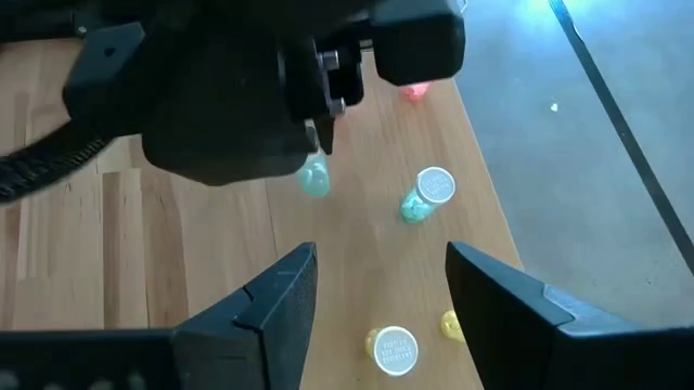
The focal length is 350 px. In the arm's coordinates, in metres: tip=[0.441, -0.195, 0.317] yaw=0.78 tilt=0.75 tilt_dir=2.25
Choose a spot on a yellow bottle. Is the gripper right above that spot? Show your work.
Yellow bottle: at (393, 347)
Where the gripper would land: (346, 304)
Gap right in the picture ≈ 0.022 m
Gap up in the picture ≈ -0.029 m
Picture right, in the arm's axes = (cos(yaw), sin(yaw)) = (cos(0.78), sin(0.78)) = (0.711, 0.703)
Picture up, in the arm's axes = (-sin(yaw), cos(yaw)) = (-0.703, 0.711)
Move = gap right × picture right + gap up × picture up = 0.022 × (0.711, 0.703) + (-0.029) × (-0.703, 0.711) = (0.036, -0.005) m
Target = tip + move = (0.441, -0.195) + (0.036, -0.005) = (0.477, -0.200) m
Distance to move = √(0.036² + (-0.005)²) = 0.036 m
Lined up (within 0.02 m)? 0.036 ≥ 0.02, so no
